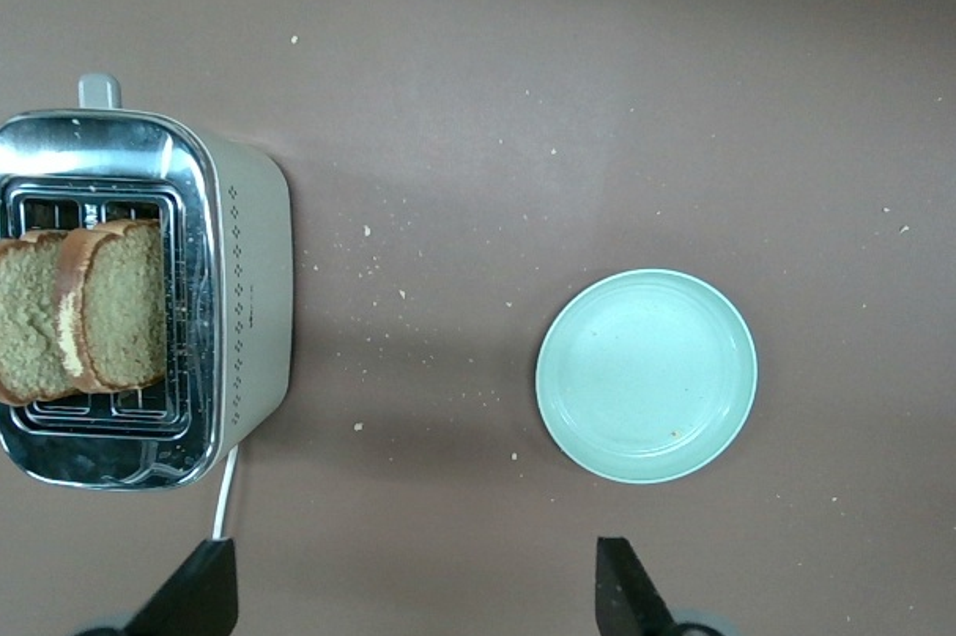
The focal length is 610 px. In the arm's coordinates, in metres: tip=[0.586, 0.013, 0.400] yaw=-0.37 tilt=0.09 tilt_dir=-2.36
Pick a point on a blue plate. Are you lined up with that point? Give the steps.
Blue plate: pixel (646, 367)
Spot straight below the gripper: (463, 310)
Error right in the picture ≈ 0.170 m
Error up in the picture ≈ -0.055 m
Picture right, in the arm's axes = (cos(yaw), sin(yaw)) = (cos(-0.37), sin(-0.37)) = (0.932, -0.362)
Picture up, in the arm's axes = (-sin(yaw), cos(yaw)) = (0.362, 0.932)
Move = error right × picture right + error up × picture up = 0.170 × (0.932, -0.362) + (-0.055) × (0.362, 0.932) = (0.139, -0.113) m
New position = tip + move = (0.586, 0.013) + (0.139, -0.113) = (0.725, -0.100) m
Length of the move = √(0.139² + (-0.113)²) = 0.179 m
Lined up (within 0.02 m)? 0.179 ≥ 0.02, so no
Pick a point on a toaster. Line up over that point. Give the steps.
Toaster: pixel (90, 164)
Spot straight below the gripper: (463, 310)
Error right in the picture ≈ -0.222 m
Error up in the picture ≈ 0.124 m
Picture right, in the arm's axes = (cos(yaw), sin(yaw)) = (cos(-0.37), sin(-0.37)) = (0.932, -0.362)
Picture up, in the arm's axes = (-sin(yaw), cos(yaw)) = (0.362, 0.932)
Move = error right × picture right + error up × picture up = -0.222 × (0.932, -0.362) + 0.124 × (0.362, 0.932) = (-0.162, 0.196) m
New position = tip + move = (0.586, 0.013) + (-0.162, 0.196) = (0.424, 0.209) m
Length of the move = √((-0.162)² + 0.196²) = 0.254 m
Lined up before moving (within 0.02 m)? 0.254 ≥ 0.02, so no
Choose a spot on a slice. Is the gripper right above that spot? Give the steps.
Slice: pixel (5, 306)
Spot straight below the gripper: (463, 310)
Error right in the picture ≈ -0.259 m
Error up in the picture ≈ 0.042 m
Picture right, in the arm's axes = (cos(yaw), sin(yaw)) = (cos(-0.37), sin(-0.37)) = (0.932, -0.362)
Picture up, in the arm's axes = (-sin(yaw), cos(yaw)) = (0.362, 0.932)
Move = error right × picture right + error up × picture up = -0.259 × (0.932, -0.362) + 0.042 × (0.362, 0.932) = (-0.226, 0.133) m
New position = tip + move = (0.586, 0.013) + (-0.226, 0.133) = (0.360, 0.146) m
Length of the move = √((-0.226)² + 0.133²) = 0.262 m
Lined up (within 0.02 m)? 0.262 ≥ 0.02, so no
